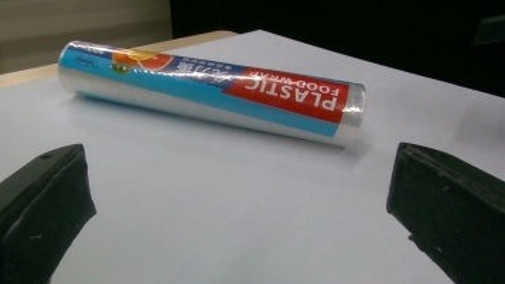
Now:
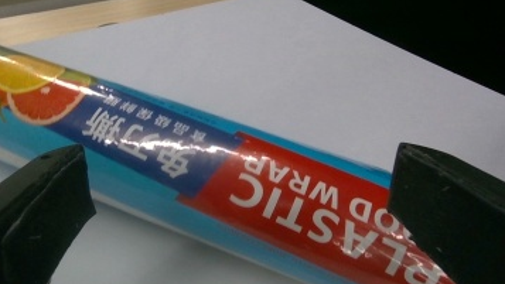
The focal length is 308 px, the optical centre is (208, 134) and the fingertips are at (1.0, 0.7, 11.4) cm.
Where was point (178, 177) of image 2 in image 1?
[221, 82]
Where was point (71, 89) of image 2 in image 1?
[166, 56]
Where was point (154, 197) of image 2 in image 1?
[211, 94]
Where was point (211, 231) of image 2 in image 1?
[237, 105]
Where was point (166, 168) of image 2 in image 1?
[215, 79]
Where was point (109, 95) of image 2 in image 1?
[184, 57]
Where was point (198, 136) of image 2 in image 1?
[228, 67]
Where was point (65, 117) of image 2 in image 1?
[167, 66]
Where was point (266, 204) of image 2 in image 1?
[261, 87]
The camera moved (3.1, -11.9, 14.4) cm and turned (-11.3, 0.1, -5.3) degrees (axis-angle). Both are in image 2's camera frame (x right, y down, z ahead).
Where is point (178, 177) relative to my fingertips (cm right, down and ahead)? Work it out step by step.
In image 1: (221, 82)
Lens distortion: small
Corrected for the turn = (221, 82) rotated by (11.3, -0.1, 5.3) degrees = (229, 18)
Disparity in y = 18 - 177 = -159 px
Pixels from centre = 18 - 134 = -116 px
Depth = (focal length × move down - pixels from centre × move ahead) / disparity = (308 × (-11.9) - (-116) × 14.4) / (-159) = (-3665.2 - (-1670.4)) / (-159) = -1994.8 / (-159) = 12.5 cm
Right of the camera = (x - centre x) × depth / focal length = (178 - 208) × 12.5 / 308 = -1.2 cm
Down from the camera = (y - centre y) × depth / focal length = (177 - 134) × 12.5 / 308 = 1.7 cm
Offset = (right, down, depth) - fingertips = (-1.2, 1.7, 12.5) - (1.0, 0.7, 11.4) = (-2.2, 1.0, 1.1) cm
Would closing now pinch that exact spot? maybe
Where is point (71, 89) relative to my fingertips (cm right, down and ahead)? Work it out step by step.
In image 1: (166, 56)
Lens distortion: small
Corrected for the turn = (166, 56) rotated by (11.3, -0.1, 5.3) degrees = (173, -17)
Disparity in y = -17 - 89 = -106 px
Pixels from centre = -17 - 134 = -151 px
Depth = (focal length × move down - pixels from centre × move ahead) / disparity = (308 × (-11.9) - (-151) × 14.4) / (-106) = (-3665.2 - (-2174.4)) / (-106) = -1490.8 / (-106) = 14.1 cm
Right of the camera = (x - centre x) × depth / focal length = (71 - 208) × 14.1 / 308 = -6.3 cm
Down from the camera = (y - centre y) × depth / focal length = (89 - 134) × 14.1 / 308 = -2.1 cm
Offset = (right, down, depth) - fingertips = (-6.3, -2.1, 14.1) - (1.0, 0.7, 11.4) = (-7.3, -2.8, 2.7) cm
Would closing now pinch that exact spot? no
